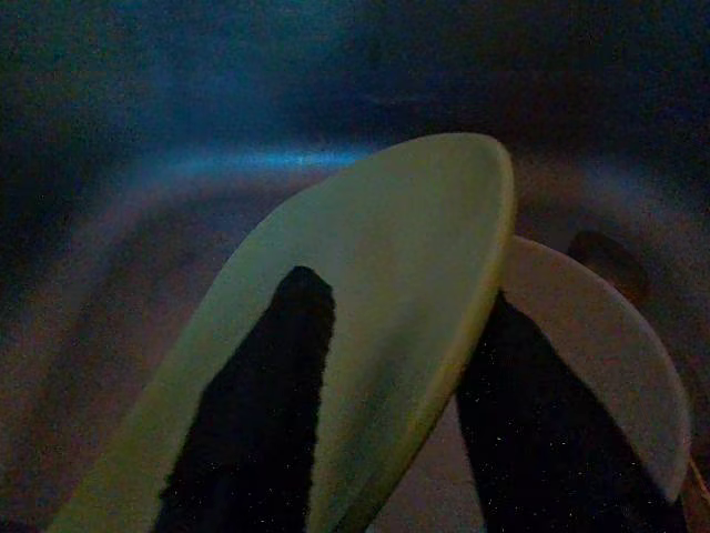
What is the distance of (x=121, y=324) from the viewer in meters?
0.26

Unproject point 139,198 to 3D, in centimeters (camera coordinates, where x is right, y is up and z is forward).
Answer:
(-14.6, 4.1, 29.7)

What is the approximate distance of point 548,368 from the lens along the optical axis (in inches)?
2.66

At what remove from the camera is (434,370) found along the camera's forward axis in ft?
0.23

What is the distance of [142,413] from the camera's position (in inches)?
7.96

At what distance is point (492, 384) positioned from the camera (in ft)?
0.23

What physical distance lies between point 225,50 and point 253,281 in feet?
0.47

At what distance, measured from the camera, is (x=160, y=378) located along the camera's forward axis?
0.702 feet

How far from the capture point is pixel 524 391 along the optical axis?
0.07 metres

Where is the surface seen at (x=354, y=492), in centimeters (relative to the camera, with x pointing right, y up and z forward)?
(0.0, -3.7, 6.9)

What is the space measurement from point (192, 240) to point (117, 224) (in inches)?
1.92

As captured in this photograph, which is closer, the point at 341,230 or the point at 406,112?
the point at 341,230

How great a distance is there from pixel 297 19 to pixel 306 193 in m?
0.11

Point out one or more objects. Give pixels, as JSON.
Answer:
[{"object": "paler plate", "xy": [599, 344]}]

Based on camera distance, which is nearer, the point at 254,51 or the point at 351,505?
the point at 351,505

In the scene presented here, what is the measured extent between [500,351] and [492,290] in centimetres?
1.0

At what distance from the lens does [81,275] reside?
0.892ft

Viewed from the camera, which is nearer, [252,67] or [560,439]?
[560,439]
